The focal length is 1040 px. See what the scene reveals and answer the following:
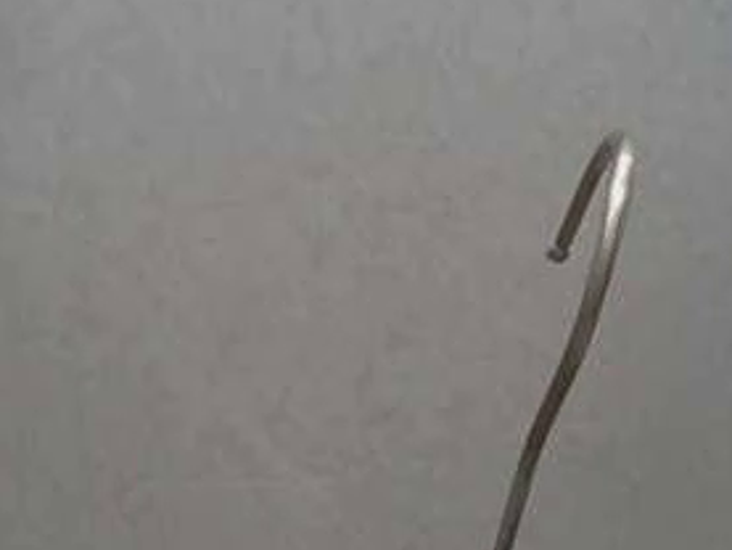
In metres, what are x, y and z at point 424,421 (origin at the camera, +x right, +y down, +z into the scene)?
(0.068, 0.170, 1.180)

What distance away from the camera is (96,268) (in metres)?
1.193

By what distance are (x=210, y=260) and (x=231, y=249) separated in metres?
0.027

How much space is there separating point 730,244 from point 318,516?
57.4 centimetres

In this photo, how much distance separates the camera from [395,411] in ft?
3.876

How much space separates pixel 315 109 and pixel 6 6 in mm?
360

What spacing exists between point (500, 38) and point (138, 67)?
410 mm

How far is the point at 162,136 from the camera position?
1.206 metres

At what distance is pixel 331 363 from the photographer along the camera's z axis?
1185 millimetres

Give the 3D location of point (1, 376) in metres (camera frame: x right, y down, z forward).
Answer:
(-0.410, 0.117, 1.182)

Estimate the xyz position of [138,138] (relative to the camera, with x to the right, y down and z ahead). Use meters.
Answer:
(-0.253, -0.149, 1.205)

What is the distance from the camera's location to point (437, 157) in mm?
1205

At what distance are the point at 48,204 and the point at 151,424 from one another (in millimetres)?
271

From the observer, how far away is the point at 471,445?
3.866 ft

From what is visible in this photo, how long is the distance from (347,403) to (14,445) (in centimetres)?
38.0

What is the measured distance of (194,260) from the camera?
3.919ft

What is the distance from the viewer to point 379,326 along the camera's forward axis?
118.9 centimetres

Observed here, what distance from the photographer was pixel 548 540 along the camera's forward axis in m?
1.168
